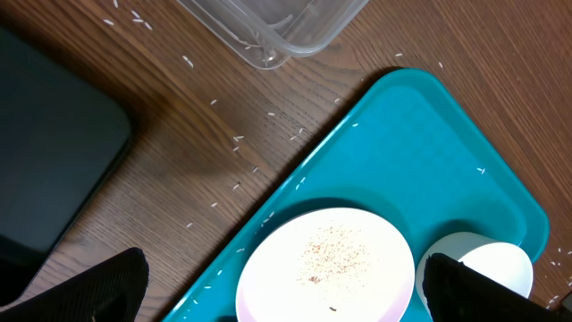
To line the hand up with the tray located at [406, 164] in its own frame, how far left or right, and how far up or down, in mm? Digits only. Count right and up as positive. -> (+122, -60)
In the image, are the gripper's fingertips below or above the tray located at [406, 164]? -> below
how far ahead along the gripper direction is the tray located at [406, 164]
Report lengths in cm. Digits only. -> 19.5
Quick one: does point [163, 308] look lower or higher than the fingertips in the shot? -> lower
